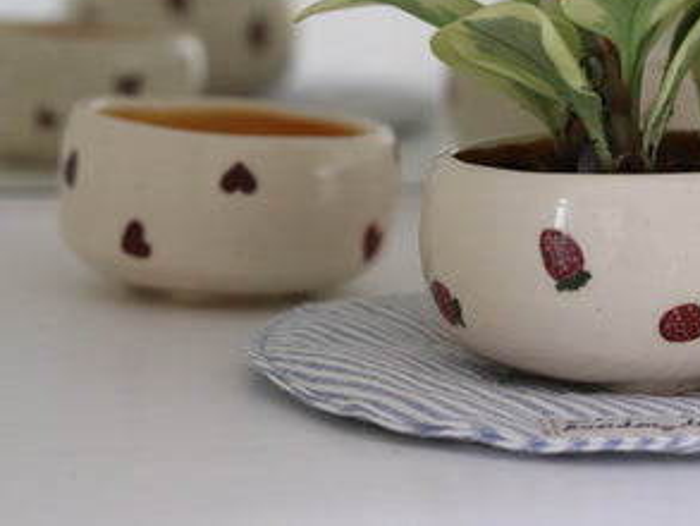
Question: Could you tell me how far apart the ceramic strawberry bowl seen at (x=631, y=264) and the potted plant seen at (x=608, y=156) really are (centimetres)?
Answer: 4.3cm

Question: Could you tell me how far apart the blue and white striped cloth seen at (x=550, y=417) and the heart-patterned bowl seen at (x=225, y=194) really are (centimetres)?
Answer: 16.7cm

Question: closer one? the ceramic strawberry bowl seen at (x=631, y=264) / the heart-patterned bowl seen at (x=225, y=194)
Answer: the ceramic strawberry bowl

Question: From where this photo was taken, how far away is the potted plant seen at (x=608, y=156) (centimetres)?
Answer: 71.9cm

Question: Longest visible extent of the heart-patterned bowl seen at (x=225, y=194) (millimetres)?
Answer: 104mm

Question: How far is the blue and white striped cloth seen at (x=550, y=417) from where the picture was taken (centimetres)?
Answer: 68.3cm

